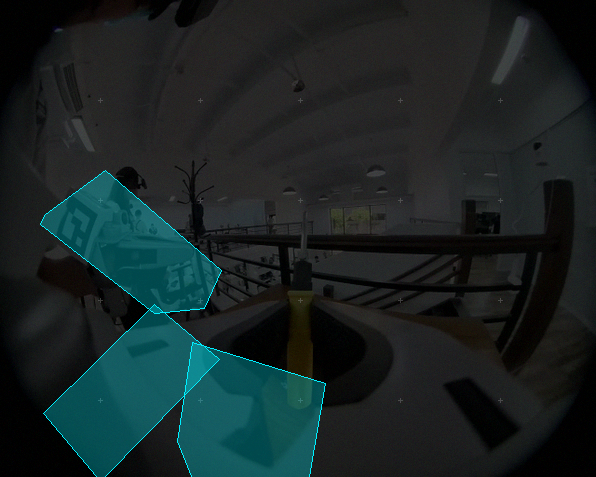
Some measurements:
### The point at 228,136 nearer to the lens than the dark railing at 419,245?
no

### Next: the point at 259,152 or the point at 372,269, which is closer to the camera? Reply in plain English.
the point at 372,269

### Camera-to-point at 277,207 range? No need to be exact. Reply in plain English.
It's 6.5 m away.

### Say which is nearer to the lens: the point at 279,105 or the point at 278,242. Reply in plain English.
The point at 278,242 is closest.

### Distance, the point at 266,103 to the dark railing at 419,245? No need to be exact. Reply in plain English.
Close to 4.0 m.

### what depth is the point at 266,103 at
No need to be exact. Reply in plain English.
2.6 m.

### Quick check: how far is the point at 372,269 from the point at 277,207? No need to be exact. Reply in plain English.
About 5.3 m.

